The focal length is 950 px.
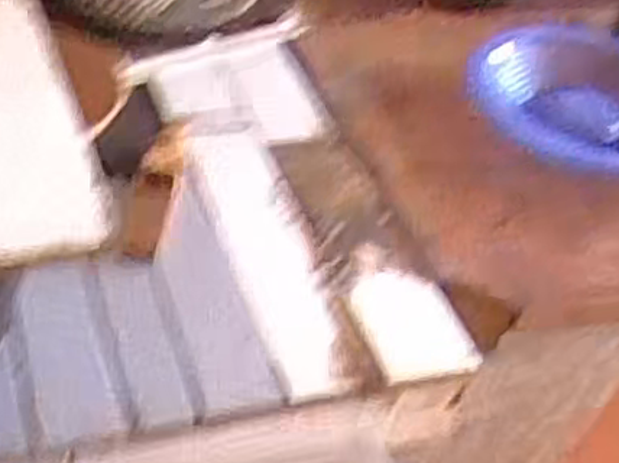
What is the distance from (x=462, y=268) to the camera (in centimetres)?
61.8

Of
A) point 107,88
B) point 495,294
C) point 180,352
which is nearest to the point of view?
point 180,352

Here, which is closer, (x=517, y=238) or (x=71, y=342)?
(x=71, y=342)

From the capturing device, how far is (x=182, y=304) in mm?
565

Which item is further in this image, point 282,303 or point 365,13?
point 365,13

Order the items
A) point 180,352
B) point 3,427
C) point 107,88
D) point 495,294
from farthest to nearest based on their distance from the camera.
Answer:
point 107,88, point 495,294, point 180,352, point 3,427

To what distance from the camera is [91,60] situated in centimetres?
67.7

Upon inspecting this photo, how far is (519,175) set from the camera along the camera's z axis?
2.248 feet

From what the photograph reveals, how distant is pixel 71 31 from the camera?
0.67 m

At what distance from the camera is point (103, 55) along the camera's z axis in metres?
0.68

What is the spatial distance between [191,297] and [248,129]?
159 millimetres

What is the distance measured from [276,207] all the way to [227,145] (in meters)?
0.07

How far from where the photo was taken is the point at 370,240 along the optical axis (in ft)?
2.03

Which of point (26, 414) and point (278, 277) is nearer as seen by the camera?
point (26, 414)

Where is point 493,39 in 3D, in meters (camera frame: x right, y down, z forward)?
(0.146, -0.155, 0.786)

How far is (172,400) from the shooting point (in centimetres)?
51.6

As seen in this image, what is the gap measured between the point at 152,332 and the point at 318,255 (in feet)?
0.39

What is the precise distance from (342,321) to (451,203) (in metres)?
0.13

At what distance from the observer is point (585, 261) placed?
64.2 cm

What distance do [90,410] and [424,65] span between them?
0.41 metres

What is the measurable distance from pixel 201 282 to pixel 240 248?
0.04 m

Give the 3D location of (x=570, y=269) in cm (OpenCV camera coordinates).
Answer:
(16.2, 2.3, 63.5)

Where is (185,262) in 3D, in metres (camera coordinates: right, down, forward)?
(-0.077, 0.019, 0.585)
